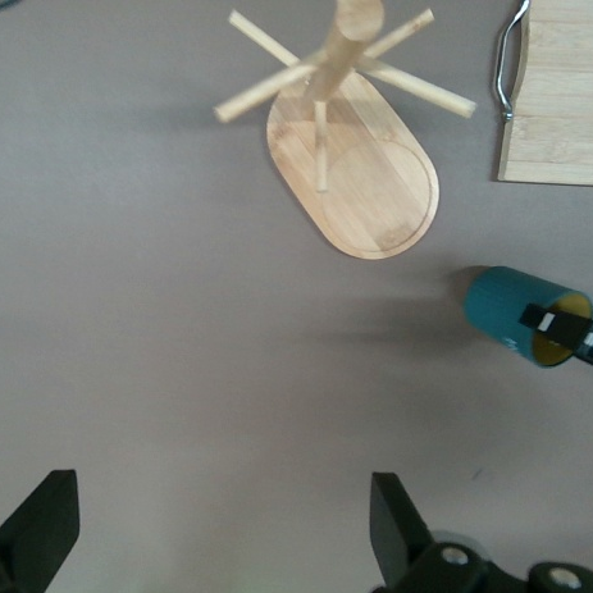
Horizontally in the photo, is the path from the wooden rack @ (366, 174) to the dark teal cup @ (510, 304) to the right or to the left?
=> right
robot gripper, avoid the wooden rack @ (366, 174): which vertical image direction?
=> down
If the robot picked up the dark teal cup @ (510, 304) and carried it over to the wooden rack @ (366, 174), would it move up or down in the image?
=> up
